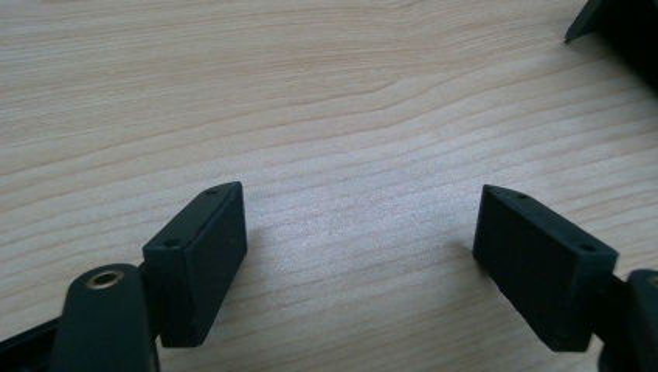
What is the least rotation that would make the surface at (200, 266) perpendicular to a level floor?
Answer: 6 degrees
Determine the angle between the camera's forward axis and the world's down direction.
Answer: 28 degrees
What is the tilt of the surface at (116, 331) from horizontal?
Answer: 39 degrees
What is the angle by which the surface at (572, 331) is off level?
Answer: 49 degrees
